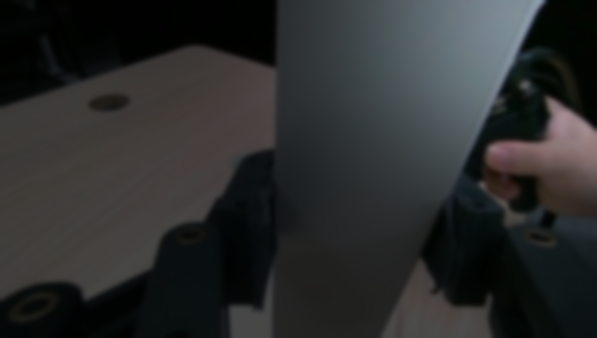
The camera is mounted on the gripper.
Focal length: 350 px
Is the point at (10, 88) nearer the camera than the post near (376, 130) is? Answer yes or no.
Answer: No
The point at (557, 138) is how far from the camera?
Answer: That's 23.3 centimeters.
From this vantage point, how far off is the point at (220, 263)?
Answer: Approximately 6.4 centimeters.
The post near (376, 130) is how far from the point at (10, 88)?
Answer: Best guess: 208.3 centimeters.
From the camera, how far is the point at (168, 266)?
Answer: The point at (168, 266) sits about 6.3 centimeters away.
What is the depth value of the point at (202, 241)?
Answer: The camera is 7.0 centimeters from the point at (202, 241).
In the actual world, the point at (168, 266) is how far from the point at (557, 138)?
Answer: They're about 26.9 centimeters apart.
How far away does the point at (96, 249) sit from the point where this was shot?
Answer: It's roughly 28.6 centimeters from the lens.
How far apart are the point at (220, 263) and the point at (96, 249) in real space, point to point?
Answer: That's roughly 27.0 centimeters.
